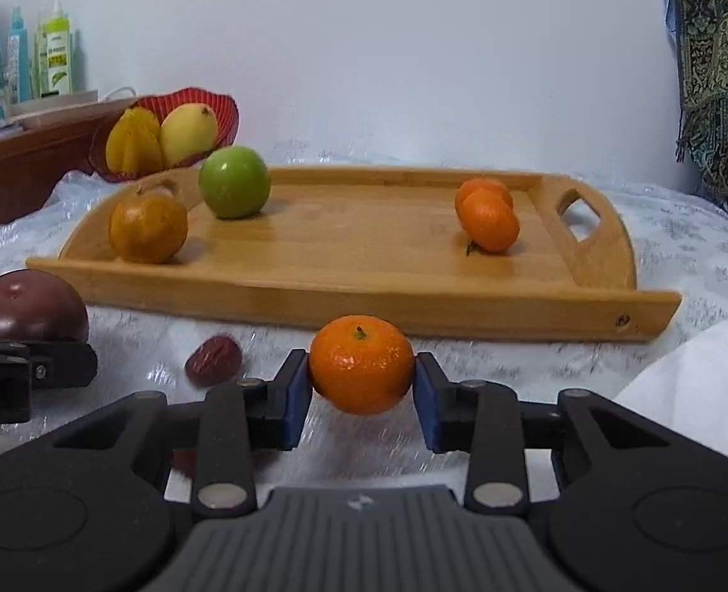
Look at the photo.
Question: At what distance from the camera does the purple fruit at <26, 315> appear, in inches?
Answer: Approx. 6.4 in

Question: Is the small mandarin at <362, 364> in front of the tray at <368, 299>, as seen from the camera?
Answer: Yep

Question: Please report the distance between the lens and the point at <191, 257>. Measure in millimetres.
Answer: Approx. 303 mm

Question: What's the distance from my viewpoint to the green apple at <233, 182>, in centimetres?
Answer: Approx. 34.7 cm

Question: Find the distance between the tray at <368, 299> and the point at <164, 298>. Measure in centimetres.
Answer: Approx. 11.5 cm

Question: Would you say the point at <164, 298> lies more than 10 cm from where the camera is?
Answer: Yep

